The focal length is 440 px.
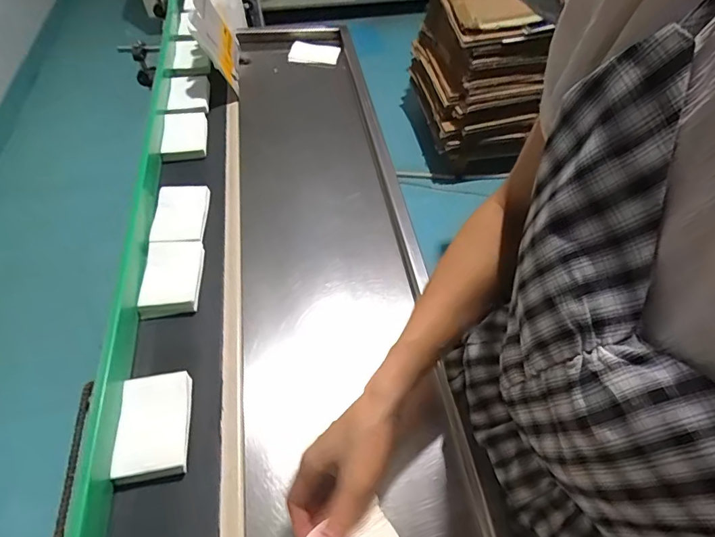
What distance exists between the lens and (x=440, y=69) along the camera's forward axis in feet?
6.197

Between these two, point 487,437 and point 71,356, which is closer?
point 487,437

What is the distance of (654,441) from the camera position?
21.1cm

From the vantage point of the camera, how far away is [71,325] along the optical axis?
221.5 cm

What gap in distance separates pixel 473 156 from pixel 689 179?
1.921 m

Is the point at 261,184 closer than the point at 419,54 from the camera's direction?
Yes

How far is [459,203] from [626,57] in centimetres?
189.7

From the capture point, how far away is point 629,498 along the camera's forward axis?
0.234 metres

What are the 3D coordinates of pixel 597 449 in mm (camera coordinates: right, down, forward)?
(129, 97, 238)

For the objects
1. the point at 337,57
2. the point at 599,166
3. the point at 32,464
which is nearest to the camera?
the point at 599,166

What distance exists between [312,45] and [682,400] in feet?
3.403

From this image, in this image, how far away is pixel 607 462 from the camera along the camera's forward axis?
236 millimetres

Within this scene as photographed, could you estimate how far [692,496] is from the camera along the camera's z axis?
0.201 meters

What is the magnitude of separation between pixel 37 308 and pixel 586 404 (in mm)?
2459

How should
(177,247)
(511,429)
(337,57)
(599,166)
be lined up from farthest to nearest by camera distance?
(337,57) > (177,247) > (511,429) > (599,166)

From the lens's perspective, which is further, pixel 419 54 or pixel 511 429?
pixel 419 54

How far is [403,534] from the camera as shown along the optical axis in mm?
437

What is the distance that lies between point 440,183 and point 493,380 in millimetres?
1781

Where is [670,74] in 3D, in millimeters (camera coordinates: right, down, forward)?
(143, -89, 204)

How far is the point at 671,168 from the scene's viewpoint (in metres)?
0.208

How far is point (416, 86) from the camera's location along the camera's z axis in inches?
91.31

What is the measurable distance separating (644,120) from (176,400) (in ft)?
1.572

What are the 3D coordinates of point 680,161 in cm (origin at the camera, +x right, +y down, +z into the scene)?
(14.9, -4.9, 20.5)
